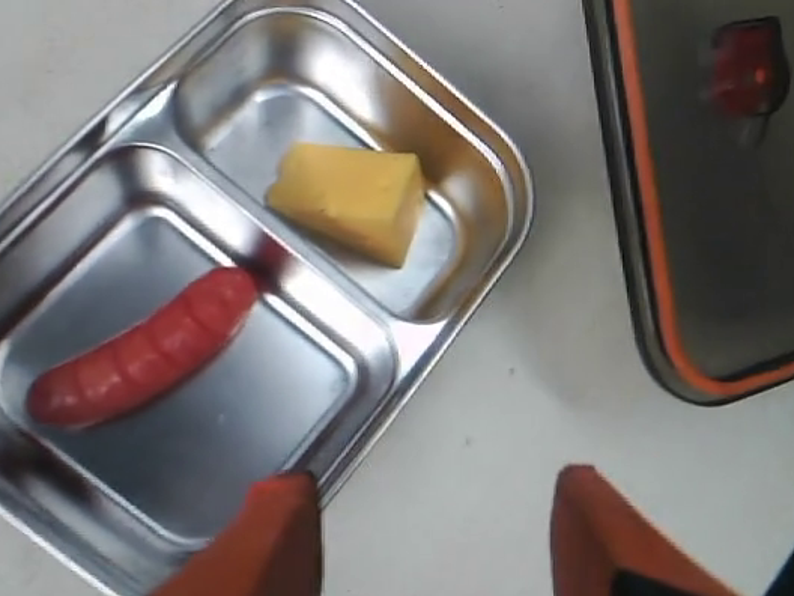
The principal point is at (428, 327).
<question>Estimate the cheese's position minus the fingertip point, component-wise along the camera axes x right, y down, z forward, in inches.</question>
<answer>[-1.2, -3.4, 7.4]</answer>
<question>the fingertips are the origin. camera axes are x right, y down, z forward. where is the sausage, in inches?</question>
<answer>[-4.7, -0.5, 6.3]</answer>
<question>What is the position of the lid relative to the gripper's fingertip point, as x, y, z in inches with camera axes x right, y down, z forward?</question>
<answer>[4.6, -4.4, 6.2]</answer>
